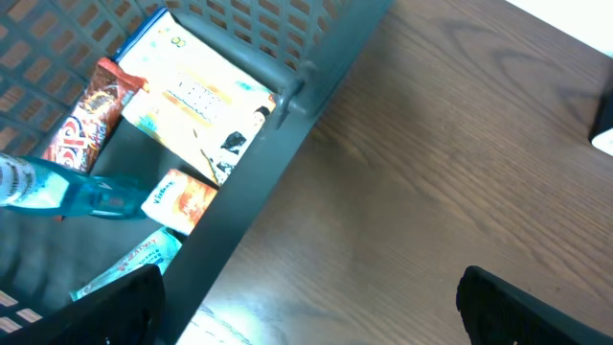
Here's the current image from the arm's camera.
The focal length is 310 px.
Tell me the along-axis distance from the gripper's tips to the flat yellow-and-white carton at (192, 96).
27.4 centimeters

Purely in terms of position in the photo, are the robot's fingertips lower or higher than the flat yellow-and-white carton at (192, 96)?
lower

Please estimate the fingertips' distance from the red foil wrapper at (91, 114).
35.0 centimeters

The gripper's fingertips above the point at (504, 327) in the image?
yes

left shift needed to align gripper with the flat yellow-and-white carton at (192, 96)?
yes

